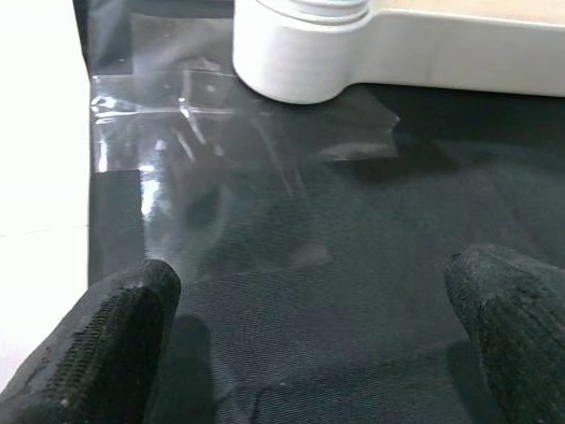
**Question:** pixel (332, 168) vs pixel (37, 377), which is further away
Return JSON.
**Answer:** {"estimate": "pixel (332, 168)"}

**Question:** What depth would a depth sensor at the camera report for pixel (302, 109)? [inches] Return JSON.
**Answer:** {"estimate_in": 7.6}

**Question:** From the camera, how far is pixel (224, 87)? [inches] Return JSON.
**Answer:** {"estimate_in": 7.6}

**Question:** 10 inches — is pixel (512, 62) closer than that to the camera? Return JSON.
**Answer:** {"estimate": true}

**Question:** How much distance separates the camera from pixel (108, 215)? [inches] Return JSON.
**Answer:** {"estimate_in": 5.6}

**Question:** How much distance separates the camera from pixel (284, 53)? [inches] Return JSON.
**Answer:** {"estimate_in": 6.9}

